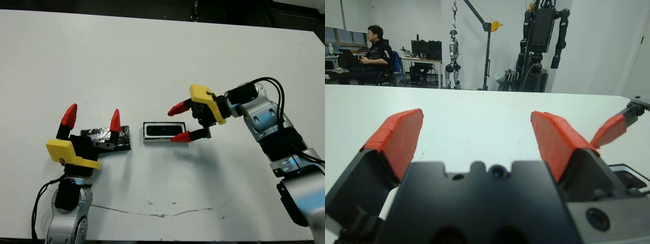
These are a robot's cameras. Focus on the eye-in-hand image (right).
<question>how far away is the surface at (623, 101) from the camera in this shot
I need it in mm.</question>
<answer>707 mm.</answer>
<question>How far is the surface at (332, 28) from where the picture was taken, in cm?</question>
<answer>258.1 cm.</answer>
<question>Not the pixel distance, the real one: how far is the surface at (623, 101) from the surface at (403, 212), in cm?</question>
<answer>97.6 cm.</answer>
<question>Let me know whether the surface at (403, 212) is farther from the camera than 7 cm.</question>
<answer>No.</answer>
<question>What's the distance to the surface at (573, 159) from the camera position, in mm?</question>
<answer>76 mm.</answer>
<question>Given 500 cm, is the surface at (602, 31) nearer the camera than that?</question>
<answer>Yes.</answer>
